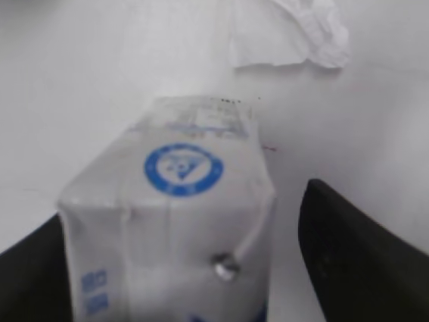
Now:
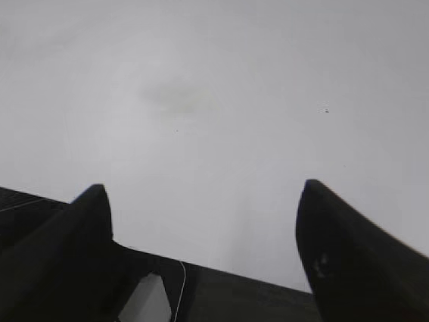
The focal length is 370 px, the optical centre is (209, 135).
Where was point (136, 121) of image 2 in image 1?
out of view
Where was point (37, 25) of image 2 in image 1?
out of view
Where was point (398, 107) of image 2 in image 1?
out of view
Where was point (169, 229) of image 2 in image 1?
out of view
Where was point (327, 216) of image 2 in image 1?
on the gripper
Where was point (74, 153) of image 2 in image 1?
out of view
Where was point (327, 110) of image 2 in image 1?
out of view
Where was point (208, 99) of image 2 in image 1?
out of view
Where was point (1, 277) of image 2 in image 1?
on the gripper
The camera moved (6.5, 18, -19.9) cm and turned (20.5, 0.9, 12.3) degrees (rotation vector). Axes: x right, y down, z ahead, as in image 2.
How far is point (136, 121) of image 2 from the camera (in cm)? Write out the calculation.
In image 1: out of view, so can't triangulate
Depth by eye ≈ 32.9 cm
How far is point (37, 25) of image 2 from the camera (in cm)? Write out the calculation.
In image 1: out of view, so can't triangulate
Depth by eye ≈ 34.3 cm
